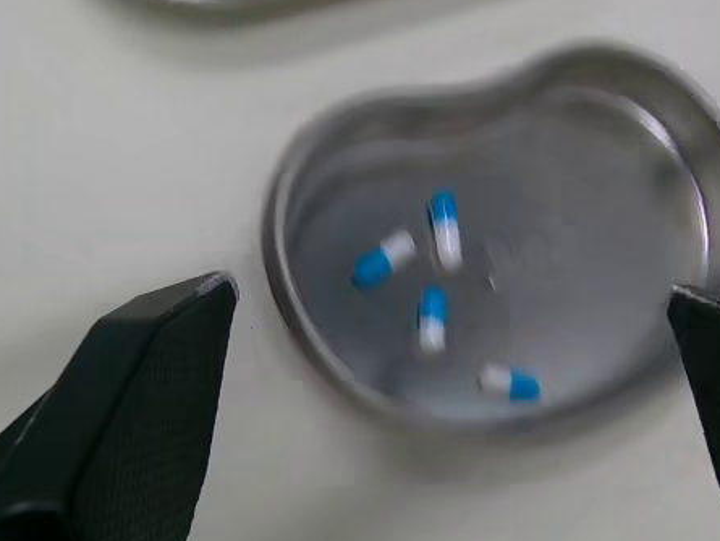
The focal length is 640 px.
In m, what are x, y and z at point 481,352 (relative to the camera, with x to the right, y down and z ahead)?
(0.038, 0.026, 0.196)

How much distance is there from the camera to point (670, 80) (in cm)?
21.8

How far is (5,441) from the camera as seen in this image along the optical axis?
63mm

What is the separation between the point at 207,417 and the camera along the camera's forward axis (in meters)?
0.089

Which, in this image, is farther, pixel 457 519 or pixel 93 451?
pixel 457 519

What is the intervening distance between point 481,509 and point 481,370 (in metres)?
0.041

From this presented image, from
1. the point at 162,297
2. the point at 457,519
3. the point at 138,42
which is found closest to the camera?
the point at 162,297

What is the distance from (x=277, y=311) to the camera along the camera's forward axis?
0.185 meters

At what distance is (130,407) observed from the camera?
0.065m

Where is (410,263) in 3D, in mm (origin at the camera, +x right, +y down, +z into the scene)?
(16, -2, 200)

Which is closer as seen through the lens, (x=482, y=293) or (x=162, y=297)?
(x=162, y=297)

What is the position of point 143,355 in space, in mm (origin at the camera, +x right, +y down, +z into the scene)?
(-23, 9, 69)

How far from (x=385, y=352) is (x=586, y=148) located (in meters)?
0.111

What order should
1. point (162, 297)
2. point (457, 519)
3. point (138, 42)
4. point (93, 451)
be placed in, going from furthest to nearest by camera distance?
point (138, 42), point (457, 519), point (162, 297), point (93, 451)

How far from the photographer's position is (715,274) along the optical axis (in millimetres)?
216

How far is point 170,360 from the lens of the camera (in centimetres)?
7.5

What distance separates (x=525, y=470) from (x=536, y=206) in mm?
89

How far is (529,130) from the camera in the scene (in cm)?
22.4

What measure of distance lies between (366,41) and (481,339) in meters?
0.111

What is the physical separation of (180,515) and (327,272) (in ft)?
0.389

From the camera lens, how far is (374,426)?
0.179m
